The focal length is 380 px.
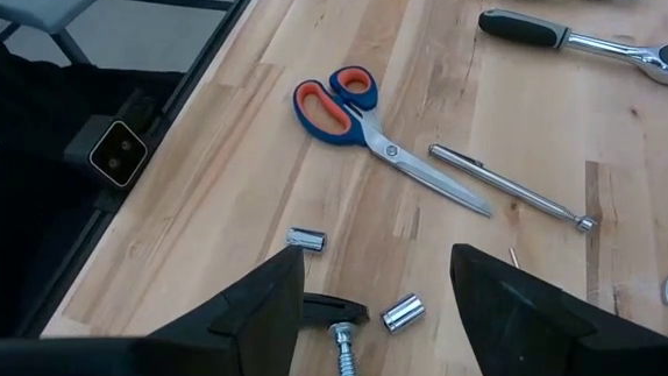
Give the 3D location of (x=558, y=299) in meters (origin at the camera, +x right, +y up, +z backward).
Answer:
(0.043, -0.022, -0.071)

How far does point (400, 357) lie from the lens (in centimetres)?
23.7

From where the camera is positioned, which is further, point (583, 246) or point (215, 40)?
point (215, 40)

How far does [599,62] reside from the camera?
13.48 inches

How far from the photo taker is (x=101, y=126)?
0.294m

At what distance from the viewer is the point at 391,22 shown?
1.322 feet

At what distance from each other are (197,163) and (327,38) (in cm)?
19.0

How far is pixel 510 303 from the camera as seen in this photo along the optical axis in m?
0.073

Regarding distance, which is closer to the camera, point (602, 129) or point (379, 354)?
point (379, 354)

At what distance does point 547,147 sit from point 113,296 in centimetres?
35.8

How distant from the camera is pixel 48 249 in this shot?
365 millimetres

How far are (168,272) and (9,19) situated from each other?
1.717 feet

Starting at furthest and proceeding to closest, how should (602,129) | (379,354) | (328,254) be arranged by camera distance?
(602,129), (328,254), (379,354)

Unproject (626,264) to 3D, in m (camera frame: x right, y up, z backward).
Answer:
(0.200, -0.052, -0.249)

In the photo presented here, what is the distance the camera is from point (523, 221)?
273 millimetres

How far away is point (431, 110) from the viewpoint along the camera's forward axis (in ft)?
1.103

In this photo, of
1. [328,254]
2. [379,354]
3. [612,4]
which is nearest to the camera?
[379,354]

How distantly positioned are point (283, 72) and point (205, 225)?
0.174 meters

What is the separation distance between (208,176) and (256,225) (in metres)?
0.068

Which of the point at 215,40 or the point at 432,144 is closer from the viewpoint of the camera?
the point at 432,144

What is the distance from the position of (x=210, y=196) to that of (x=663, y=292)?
13.12 inches

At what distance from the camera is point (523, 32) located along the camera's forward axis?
35.4 cm

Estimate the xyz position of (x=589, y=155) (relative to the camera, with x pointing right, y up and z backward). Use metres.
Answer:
(0.205, 0.026, -0.295)
